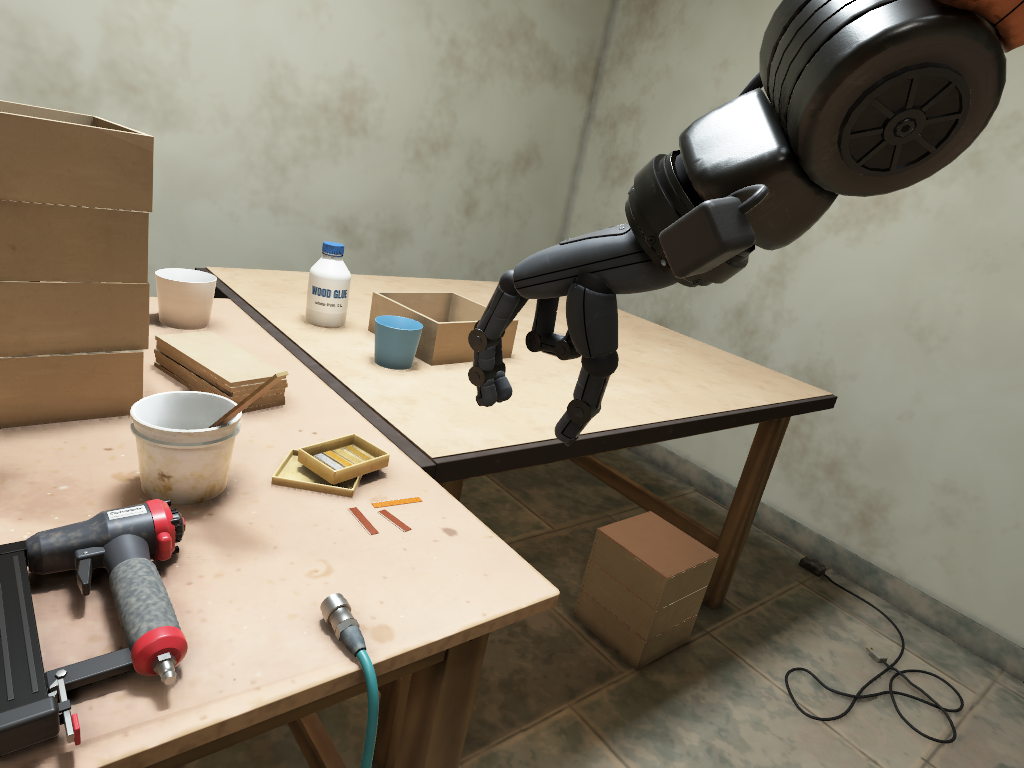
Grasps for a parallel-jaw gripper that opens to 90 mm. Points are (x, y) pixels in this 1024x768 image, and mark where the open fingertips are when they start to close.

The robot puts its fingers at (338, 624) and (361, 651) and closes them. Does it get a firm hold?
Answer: No

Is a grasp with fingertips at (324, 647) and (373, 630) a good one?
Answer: Yes

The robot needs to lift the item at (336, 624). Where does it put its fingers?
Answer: [[330, 646], [368, 629]]

